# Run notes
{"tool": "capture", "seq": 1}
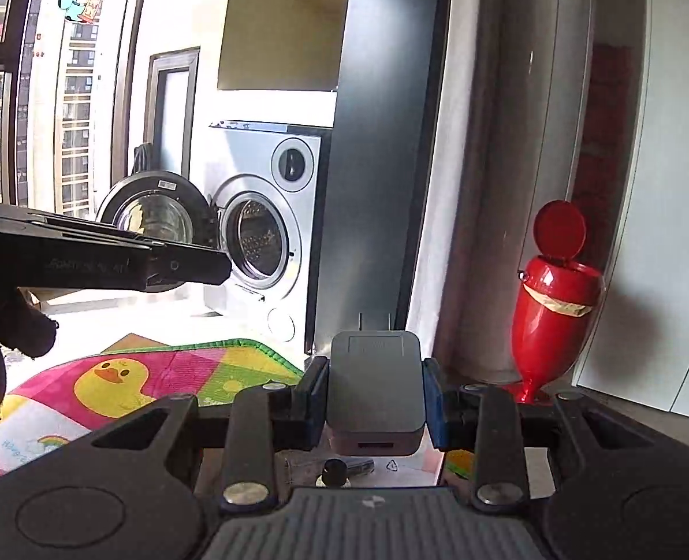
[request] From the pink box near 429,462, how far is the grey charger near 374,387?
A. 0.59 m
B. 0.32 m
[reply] B. 0.32 m
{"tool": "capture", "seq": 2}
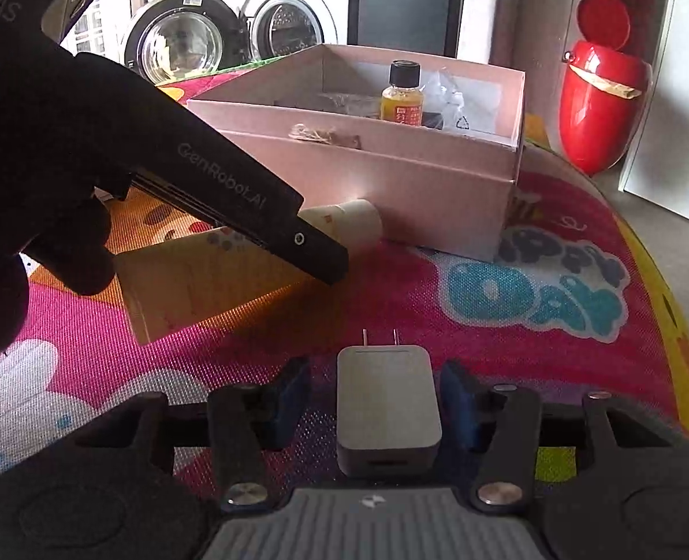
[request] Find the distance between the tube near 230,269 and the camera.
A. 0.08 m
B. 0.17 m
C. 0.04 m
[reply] B. 0.17 m
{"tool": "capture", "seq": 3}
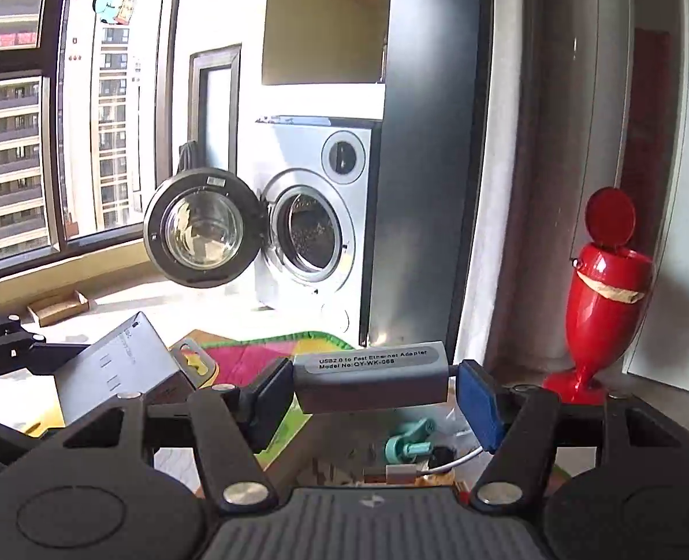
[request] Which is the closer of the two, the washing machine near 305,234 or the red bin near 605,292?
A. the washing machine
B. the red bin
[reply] B. the red bin
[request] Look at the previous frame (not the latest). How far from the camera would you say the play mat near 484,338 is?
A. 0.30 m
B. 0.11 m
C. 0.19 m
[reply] C. 0.19 m
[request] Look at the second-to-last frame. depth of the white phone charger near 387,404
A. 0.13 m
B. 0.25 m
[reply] A. 0.13 m
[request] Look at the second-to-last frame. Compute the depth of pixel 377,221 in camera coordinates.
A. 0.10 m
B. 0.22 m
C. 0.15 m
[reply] B. 0.22 m
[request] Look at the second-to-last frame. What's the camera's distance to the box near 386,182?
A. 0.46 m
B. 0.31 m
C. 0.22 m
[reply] C. 0.22 m
